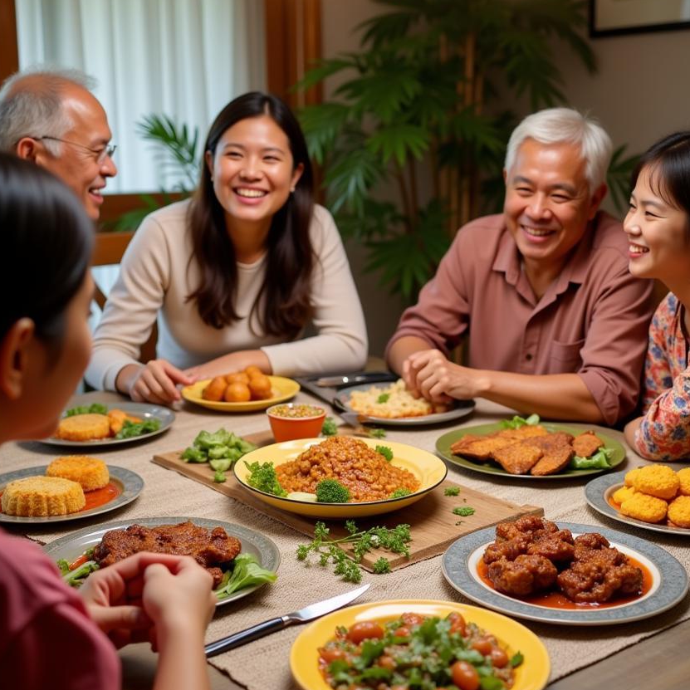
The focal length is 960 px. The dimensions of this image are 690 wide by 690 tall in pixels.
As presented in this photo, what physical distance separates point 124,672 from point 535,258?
1755mm

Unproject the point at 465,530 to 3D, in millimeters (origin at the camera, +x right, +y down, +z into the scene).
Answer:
(194, 300, 1550)

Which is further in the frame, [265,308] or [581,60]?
[581,60]

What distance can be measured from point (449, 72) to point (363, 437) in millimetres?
2428

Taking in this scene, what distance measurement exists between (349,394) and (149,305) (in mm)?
737

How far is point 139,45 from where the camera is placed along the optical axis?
398cm

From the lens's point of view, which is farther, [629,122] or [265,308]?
[629,122]

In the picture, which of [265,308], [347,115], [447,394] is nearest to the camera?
[447,394]

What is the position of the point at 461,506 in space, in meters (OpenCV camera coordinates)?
(0.20, 0.28, 1.65)

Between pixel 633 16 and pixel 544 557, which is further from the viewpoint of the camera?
pixel 633 16

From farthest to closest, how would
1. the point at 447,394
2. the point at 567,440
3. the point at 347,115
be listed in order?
1. the point at 347,115
2. the point at 447,394
3. the point at 567,440

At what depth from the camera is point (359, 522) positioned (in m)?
1.59

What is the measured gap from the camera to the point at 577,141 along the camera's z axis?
250 centimetres

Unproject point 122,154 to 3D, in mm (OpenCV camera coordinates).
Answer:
(-932, -800, 4014)

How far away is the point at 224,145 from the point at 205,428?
99 cm

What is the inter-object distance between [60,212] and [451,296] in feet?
6.92

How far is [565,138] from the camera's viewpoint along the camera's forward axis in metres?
2.50

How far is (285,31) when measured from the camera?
438cm

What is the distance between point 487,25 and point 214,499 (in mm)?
2994

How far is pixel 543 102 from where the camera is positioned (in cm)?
435

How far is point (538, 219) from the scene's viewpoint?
2.51 m

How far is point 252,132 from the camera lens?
2.80m

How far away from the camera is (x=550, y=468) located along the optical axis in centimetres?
179
